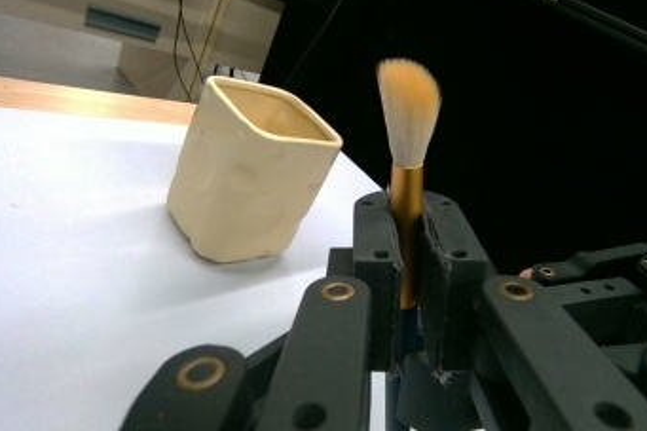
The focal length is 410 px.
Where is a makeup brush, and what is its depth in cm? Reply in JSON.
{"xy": [408, 88], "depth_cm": 9.5}
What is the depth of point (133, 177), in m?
0.324
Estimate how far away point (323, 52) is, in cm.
131.4
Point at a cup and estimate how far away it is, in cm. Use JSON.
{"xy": [260, 147], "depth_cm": 24.1}
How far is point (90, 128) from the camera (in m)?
0.349
